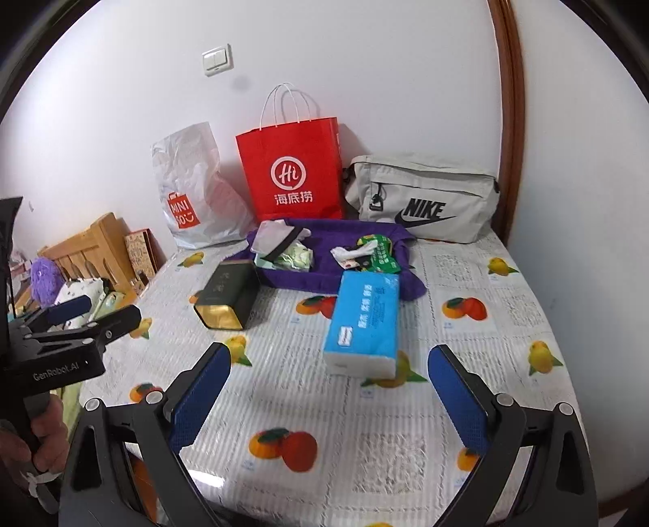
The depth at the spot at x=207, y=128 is 476 millimetres.
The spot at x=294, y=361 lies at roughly 345 millimetres from the camera.
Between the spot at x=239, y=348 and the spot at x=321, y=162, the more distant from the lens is the spot at x=321, y=162.
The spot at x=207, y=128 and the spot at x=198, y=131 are 38 millimetres apart.
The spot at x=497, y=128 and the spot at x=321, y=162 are 537 millimetres apart.
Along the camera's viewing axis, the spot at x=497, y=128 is 510 millimetres out.
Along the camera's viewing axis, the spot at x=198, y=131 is 447 millimetres out.
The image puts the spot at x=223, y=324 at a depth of 391 millimetres.
